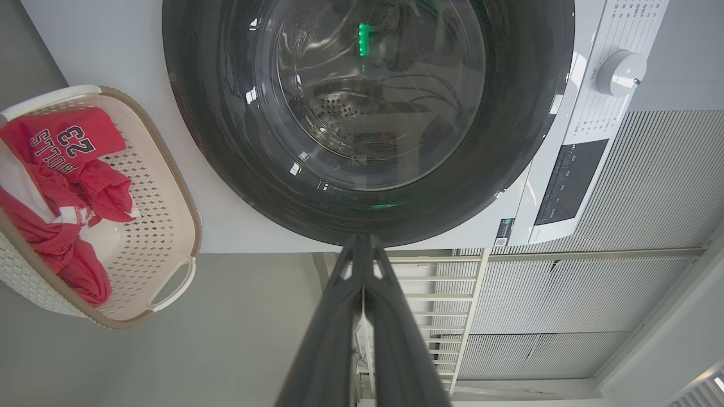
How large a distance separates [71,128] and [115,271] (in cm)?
23.0

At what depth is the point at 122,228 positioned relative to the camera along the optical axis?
0.47 m

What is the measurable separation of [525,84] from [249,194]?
40.7 cm

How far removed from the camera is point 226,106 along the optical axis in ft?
1.22

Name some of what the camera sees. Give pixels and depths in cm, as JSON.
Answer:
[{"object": "door", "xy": [508, 141], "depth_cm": 36.7}, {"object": "control knob", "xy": [620, 72], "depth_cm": 35.1}]

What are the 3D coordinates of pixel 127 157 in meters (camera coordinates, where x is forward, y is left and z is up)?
(0.428, 0.368, 0.061)

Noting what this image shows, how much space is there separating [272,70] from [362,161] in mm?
191

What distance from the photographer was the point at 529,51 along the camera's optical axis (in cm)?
31.2

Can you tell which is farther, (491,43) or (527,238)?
(527,238)

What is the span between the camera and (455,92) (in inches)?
15.21

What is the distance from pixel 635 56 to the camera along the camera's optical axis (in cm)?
34.1

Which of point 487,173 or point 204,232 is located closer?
point 487,173

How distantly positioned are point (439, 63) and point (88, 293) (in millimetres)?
550

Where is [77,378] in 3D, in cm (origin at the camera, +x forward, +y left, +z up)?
(38.9, 42.8, -27.6)

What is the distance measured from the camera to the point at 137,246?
1.541 feet

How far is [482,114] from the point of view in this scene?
14.58 inches

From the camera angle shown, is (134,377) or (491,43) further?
(134,377)

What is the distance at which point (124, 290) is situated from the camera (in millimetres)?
400
